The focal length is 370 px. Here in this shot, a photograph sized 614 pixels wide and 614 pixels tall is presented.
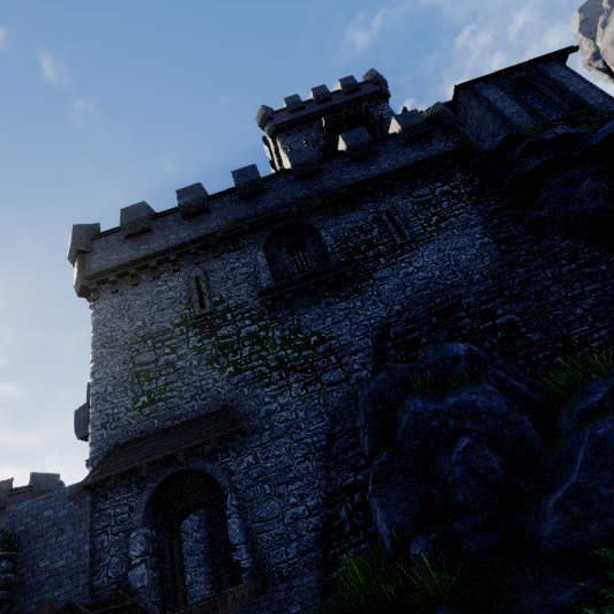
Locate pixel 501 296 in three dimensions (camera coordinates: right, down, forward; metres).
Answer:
(7.29, -0.41, 13.55)

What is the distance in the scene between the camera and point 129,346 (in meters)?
16.0

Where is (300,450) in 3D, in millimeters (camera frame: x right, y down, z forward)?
(-201, 4881, 12425)

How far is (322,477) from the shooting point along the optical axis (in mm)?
11859

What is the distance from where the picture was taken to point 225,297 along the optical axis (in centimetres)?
1645

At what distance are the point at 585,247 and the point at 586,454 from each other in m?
10.6

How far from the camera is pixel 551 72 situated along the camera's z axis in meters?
20.2

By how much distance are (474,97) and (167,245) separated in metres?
18.4

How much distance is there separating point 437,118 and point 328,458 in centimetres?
1784

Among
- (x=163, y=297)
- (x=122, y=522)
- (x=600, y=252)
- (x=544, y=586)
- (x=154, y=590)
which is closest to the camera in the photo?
(x=544, y=586)

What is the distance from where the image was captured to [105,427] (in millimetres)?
14200

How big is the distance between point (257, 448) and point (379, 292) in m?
7.61

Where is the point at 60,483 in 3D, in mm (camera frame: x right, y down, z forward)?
(-19424, 13926, 29645)

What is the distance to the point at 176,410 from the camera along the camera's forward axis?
1404 centimetres

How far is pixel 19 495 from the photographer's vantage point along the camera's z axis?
26568 millimetres

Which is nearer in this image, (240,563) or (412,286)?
(240,563)

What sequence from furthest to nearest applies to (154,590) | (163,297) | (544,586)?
(163,297), (154,590), (544,586)

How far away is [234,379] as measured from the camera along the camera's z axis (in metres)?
14.3

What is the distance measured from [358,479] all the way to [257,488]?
3448 millimetres

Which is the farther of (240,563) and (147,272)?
(147,272)

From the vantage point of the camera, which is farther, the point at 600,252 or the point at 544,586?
the point at 600,252

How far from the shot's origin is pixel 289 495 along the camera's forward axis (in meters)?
11.8

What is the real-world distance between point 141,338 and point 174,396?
336 cm
